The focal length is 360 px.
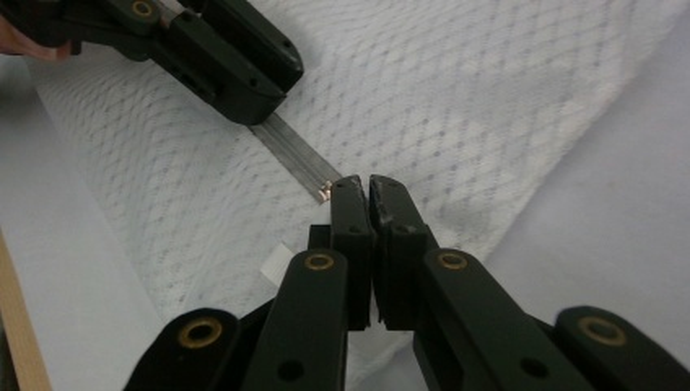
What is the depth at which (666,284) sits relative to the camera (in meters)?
0.09

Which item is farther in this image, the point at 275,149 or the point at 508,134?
the point at 275,149

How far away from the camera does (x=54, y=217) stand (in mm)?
166

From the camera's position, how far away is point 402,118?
4.87 inches

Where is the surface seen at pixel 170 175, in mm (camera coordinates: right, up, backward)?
(-71, 8, -144)

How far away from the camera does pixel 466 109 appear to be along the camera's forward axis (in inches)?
4.61

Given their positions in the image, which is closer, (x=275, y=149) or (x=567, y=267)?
(x=567, y=267)

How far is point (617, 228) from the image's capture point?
0.313 feet

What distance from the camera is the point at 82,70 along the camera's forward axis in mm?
173

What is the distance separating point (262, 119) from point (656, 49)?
0.13 metres

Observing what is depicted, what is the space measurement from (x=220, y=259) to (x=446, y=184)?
7.7 cm

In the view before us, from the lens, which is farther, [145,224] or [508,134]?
[145,224]

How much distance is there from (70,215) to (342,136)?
5.31 inches

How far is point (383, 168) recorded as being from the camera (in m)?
0.12

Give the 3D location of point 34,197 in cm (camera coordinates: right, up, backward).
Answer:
(-15.5, -0.1, -17.6)

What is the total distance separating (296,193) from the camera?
11.7cm

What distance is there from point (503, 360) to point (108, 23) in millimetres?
125

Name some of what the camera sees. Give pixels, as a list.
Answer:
- coppery slider (326,191)
